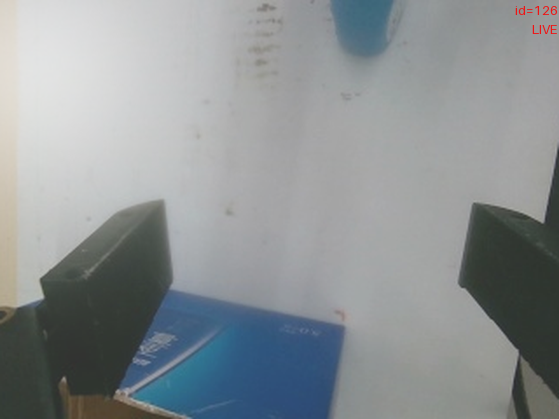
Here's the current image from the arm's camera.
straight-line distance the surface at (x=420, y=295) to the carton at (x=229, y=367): 0.170 m
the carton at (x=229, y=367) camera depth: 0.247 m
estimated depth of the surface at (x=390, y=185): 0.315 m
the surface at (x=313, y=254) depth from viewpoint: 0.336 m
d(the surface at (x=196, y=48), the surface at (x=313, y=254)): 0.213 m
